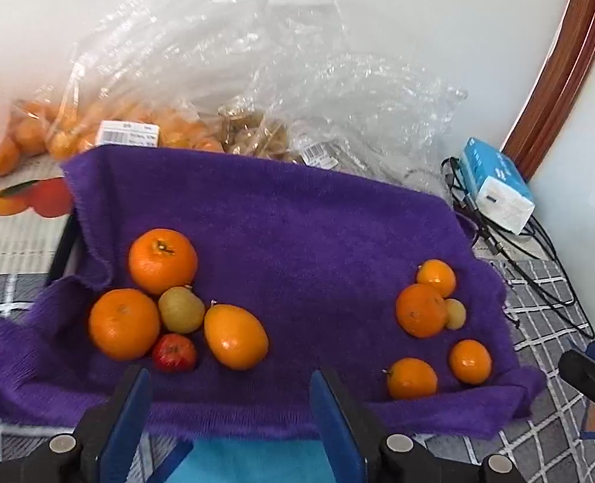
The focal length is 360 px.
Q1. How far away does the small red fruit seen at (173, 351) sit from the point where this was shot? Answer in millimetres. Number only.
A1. 172

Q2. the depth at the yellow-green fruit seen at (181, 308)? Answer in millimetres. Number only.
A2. 186

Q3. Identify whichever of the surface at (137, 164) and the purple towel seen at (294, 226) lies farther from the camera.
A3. purple towel seen at (294, 226)

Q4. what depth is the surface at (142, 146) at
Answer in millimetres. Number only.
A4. 280

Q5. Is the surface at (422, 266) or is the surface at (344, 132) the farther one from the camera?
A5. surface at (344, 132)

